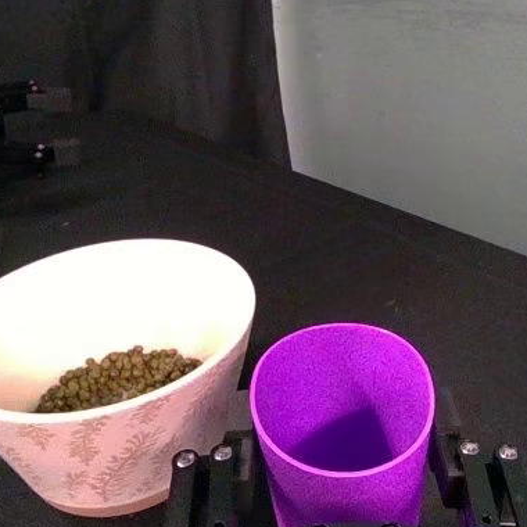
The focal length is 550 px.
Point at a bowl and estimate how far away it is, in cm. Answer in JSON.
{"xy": [96, 300], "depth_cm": 29.3}
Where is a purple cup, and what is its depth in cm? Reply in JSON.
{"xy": [341, 390], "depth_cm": 17.1}
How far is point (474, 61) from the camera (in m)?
0.72
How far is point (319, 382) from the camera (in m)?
0.17
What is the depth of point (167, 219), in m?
0.51
